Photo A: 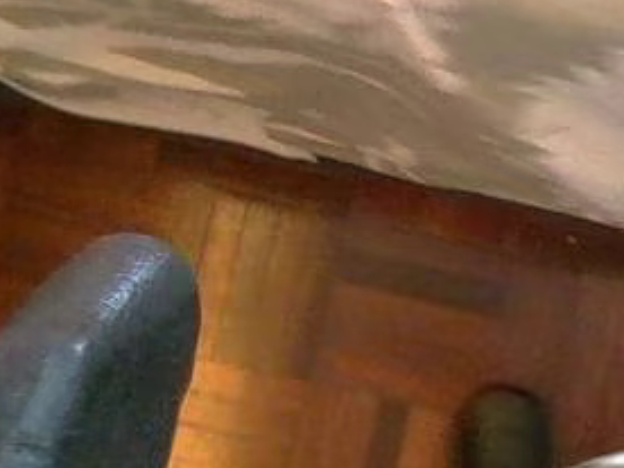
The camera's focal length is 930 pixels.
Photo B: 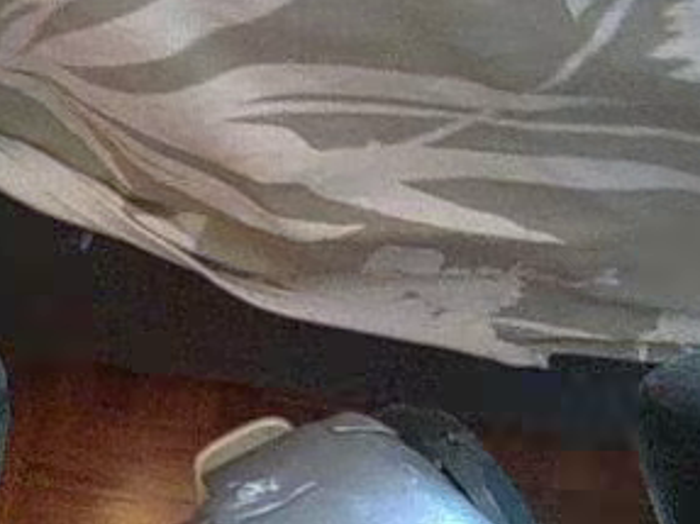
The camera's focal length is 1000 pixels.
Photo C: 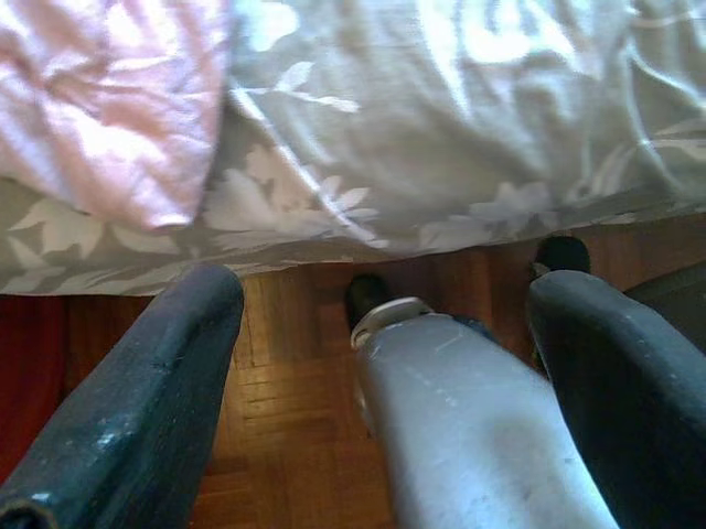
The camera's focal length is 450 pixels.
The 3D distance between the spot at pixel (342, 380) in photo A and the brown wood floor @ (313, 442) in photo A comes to fifty-one millimetres.
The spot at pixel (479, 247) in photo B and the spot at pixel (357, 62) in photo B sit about ninety-one millimetres from each other.
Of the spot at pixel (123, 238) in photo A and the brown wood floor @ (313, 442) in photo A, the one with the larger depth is the brown wood floor @ (313, 442) in photo A.
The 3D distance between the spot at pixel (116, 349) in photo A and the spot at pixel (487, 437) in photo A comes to five hundred ninety-three millimetres.
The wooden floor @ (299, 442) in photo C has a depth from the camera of six hundred forty-nine millimetres.
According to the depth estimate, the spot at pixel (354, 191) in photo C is two hundred eighteen millimetres from the camera.
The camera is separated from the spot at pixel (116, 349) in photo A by seventy-nine millimetres.
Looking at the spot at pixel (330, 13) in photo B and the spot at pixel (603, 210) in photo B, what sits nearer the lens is the spot at pixel (330, 13) in photo B.
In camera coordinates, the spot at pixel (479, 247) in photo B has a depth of three hundred twenty-three millimetres.
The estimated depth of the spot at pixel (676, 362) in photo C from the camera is sixty-three millimetres.
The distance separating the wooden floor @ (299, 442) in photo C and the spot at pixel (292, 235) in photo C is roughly five hundred two millimetres.
